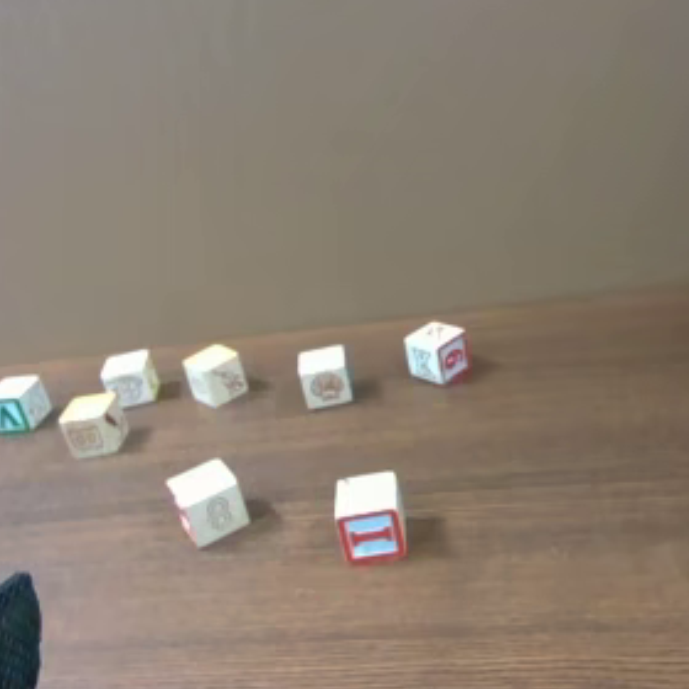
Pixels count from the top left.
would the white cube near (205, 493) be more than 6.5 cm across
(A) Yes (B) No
B
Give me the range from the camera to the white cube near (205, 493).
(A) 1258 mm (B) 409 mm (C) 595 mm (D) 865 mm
B
